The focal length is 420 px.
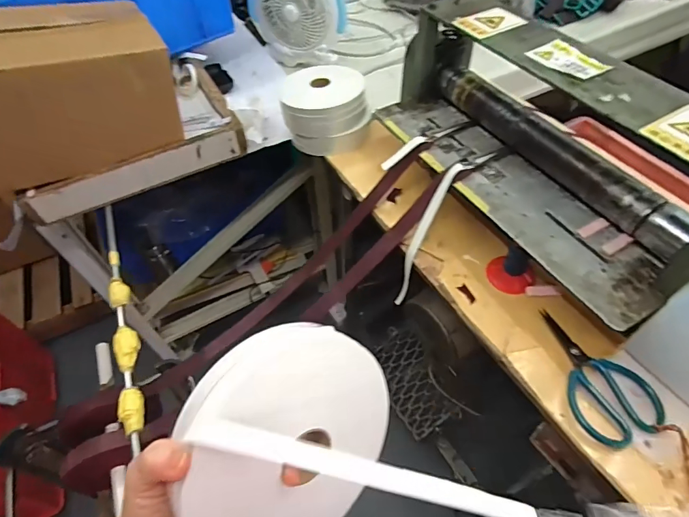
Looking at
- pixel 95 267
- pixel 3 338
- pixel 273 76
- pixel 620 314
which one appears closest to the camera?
pixel 620 314

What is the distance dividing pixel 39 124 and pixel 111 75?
13.3 centimetres

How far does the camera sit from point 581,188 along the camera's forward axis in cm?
57.3

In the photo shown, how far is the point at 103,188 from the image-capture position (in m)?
0.758

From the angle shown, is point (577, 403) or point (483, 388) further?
point (483, 388)

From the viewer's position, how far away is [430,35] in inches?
27.19

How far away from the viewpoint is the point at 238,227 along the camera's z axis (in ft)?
3.553

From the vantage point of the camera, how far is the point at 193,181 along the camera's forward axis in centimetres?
106.4

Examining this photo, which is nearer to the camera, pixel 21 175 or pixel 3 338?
pixel 21 175

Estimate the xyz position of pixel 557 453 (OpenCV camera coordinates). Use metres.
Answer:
(0.267, 0.244, 0.528)

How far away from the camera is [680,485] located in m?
0.450

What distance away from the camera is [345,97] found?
2.605ft

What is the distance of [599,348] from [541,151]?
11.26 inches

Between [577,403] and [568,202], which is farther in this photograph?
[568,202]

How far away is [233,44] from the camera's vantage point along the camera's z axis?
3.626 ft

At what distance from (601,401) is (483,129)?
447 millimetres

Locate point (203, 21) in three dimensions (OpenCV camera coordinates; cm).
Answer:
(-31.6, -53.0, 94.1)

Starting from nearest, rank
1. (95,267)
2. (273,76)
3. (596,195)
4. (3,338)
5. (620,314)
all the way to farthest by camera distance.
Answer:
1. (620,314)
2. (596,195)
3. (95,267)
4. (273,76)
5. (3,338)

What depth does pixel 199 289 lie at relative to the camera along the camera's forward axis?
4.209ft

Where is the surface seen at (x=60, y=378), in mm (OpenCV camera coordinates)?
(-975, 411, 1444)

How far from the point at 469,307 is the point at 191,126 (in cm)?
62.4

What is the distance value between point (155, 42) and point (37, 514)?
3.382 ft

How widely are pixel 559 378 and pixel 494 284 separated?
165mm
